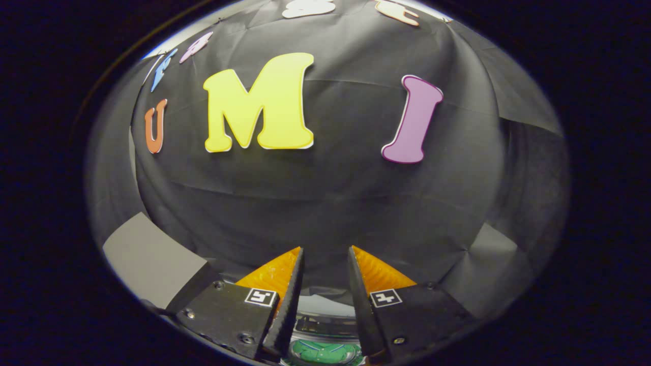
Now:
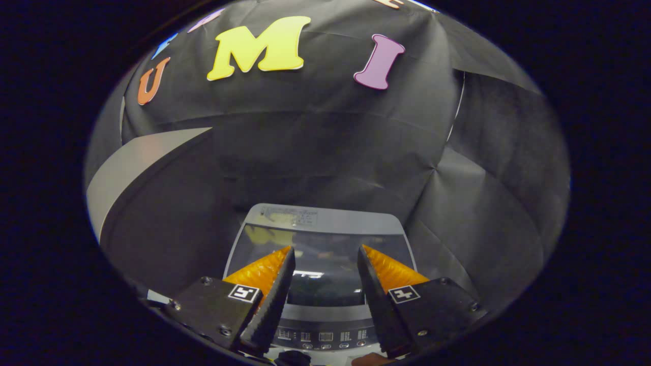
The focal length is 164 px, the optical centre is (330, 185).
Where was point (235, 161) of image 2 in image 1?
[253, 239]
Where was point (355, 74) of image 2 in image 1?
[383, 148]
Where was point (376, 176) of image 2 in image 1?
[404, 256]
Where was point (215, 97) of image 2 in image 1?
[219, 172]
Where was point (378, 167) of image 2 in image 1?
[407, 248]
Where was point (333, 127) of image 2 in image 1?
[358, 215]
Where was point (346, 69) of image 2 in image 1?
[372, 142]
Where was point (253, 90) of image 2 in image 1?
[259, 171]
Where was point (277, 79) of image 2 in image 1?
[284, 159]
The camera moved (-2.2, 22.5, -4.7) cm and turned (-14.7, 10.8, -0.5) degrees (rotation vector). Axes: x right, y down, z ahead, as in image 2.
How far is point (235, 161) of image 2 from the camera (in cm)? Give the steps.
Match in image 1: (253, 239)
Lens distortion: too large to triangulate
Depth ≈ 62.5 cm
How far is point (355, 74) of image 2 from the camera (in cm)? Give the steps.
Match in image 1: (383, 148)
Lens distortion: too large to triangulate
Depth ≈ 44.1 cm
